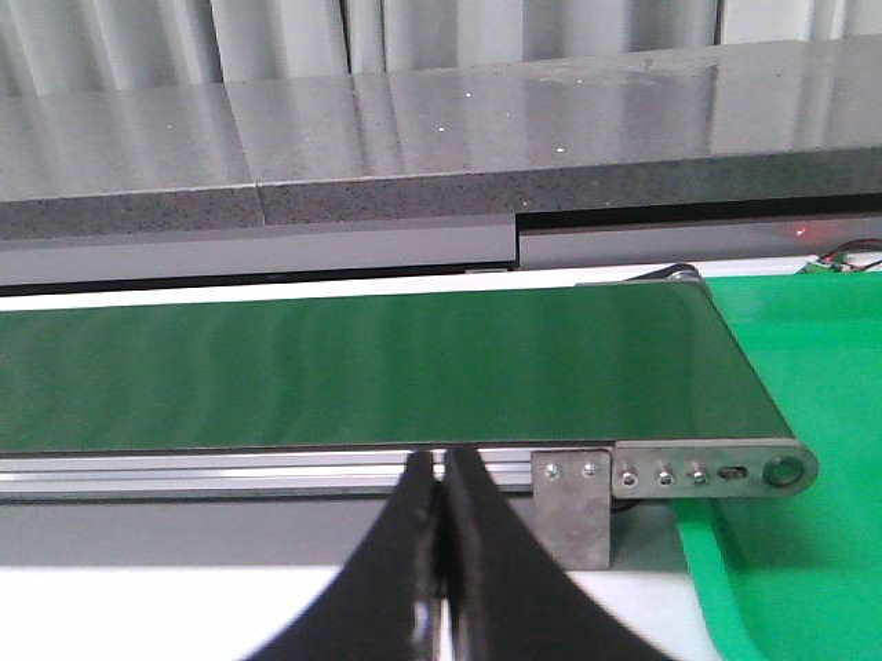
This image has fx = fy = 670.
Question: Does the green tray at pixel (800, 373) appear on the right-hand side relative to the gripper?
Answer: yes

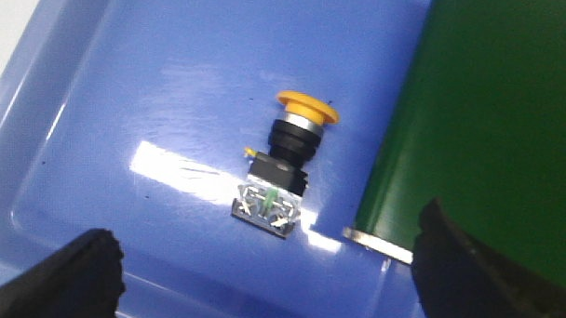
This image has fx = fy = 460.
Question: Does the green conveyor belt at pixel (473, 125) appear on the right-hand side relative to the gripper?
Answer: yes

